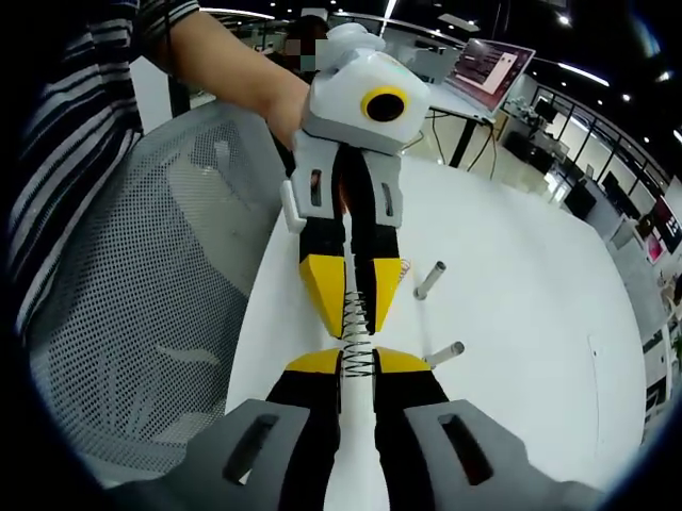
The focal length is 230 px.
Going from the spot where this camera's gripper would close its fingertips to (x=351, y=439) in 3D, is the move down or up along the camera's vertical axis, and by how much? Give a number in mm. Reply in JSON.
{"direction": "down", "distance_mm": 98}

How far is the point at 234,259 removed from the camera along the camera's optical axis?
0.817 feet

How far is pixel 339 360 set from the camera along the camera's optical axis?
0.320ft

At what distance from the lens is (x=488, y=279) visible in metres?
0.281

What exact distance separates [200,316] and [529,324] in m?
0.416

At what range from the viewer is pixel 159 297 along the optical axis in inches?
5.94

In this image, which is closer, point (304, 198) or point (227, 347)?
point (304, 198)

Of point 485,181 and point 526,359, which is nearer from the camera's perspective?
point 526,359

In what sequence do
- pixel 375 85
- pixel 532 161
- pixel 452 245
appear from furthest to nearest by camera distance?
pixel 532 161 > pixel 452 245 > pixel 375 85

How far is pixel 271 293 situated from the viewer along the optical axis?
0.754 ft

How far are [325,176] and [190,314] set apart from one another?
18.5 centimetres

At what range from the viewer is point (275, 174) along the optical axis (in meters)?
0.325

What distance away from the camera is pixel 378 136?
13.5 centimetres

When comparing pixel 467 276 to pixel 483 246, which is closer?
pixel 467 276

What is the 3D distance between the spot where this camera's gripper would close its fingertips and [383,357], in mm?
32

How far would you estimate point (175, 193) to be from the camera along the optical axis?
174mm

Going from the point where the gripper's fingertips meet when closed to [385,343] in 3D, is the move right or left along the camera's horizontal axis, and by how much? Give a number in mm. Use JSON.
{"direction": "right", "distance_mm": 32}

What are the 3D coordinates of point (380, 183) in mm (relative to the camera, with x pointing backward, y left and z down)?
(-151, -23, -49)

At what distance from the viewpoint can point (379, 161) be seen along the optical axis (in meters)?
0.154

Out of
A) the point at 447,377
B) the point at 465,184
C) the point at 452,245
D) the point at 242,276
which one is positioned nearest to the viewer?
the point at 447,377

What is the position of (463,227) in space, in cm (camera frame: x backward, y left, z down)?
(-34.7, -19.3, -4.5)

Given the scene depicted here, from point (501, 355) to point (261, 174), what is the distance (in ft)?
1.322

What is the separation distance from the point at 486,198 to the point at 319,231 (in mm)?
461

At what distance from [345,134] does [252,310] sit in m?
0.186

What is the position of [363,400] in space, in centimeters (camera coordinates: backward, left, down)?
(-17.1, -1.4, 13.1)

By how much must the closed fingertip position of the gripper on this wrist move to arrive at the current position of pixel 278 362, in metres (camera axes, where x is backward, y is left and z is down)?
(-0.059, 0.068, 0.039)

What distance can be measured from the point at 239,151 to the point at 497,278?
15.98 inches
